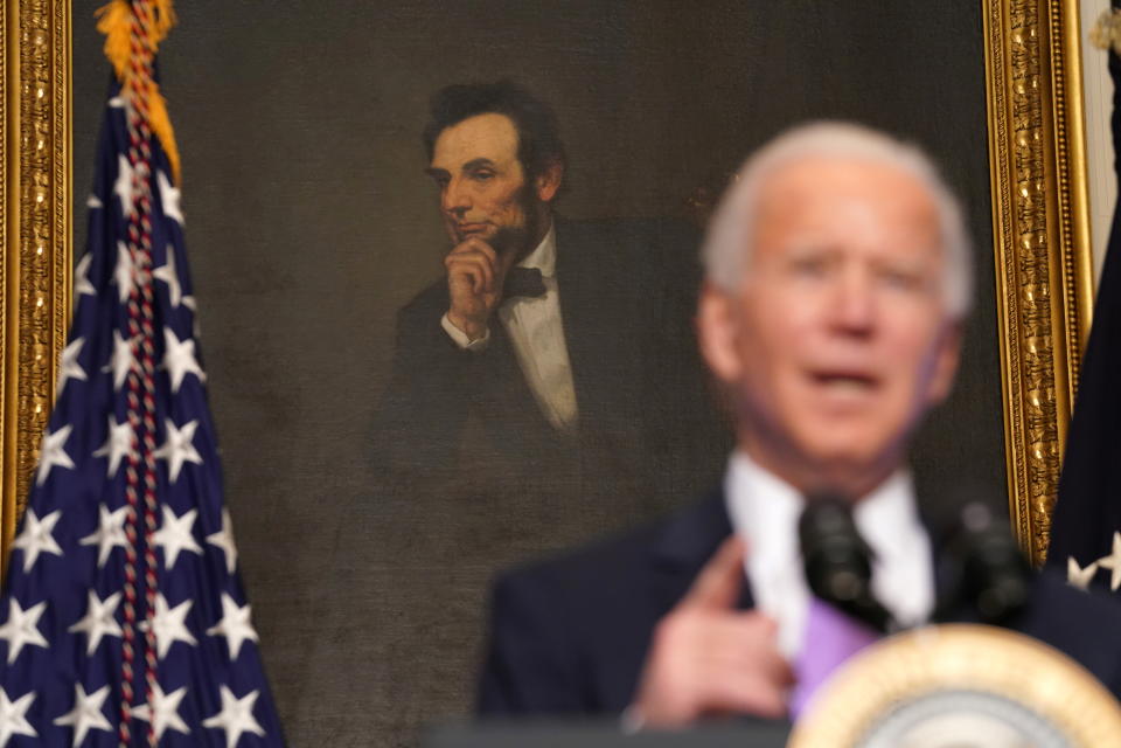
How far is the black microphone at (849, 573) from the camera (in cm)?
348.4
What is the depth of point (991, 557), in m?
3.625
